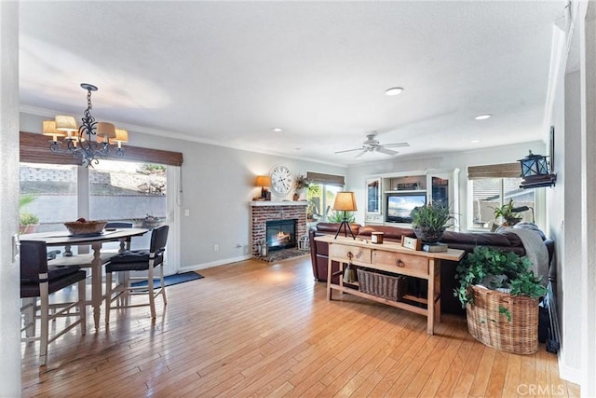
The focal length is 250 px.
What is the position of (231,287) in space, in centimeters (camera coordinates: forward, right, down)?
(363, -95, 127)

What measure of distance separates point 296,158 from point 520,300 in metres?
5.03

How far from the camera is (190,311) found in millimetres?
2857

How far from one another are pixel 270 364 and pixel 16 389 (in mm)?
1388

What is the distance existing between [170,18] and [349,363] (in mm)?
2700

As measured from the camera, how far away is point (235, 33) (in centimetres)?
170

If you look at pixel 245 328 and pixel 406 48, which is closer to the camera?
pixel 406 48

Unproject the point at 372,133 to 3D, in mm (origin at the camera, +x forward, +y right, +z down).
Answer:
(4188, 1238, -1077)

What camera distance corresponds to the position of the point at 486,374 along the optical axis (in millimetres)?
1835

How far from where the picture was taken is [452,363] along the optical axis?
195cm

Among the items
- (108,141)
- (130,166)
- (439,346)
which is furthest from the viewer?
(130,166)

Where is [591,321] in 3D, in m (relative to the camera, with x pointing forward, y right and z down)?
(0.96, 1.11, 0.46)

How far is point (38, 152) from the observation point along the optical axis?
3.10m

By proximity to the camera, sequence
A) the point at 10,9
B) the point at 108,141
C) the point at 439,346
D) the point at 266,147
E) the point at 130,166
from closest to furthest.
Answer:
the point at 10,9
the point at 439,346
the point at 108,141
the point at 130,166
the point at 266,147

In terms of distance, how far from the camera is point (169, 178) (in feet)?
14.1

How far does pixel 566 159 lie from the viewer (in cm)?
176

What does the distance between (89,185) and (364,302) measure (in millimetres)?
4037

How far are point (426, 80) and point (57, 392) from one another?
12.2ft

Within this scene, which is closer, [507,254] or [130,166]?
[507,254]

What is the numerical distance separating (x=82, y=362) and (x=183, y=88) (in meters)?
2.50

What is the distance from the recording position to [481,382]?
1.75 m

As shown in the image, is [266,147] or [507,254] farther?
[266,147]

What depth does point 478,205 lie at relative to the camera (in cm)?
557
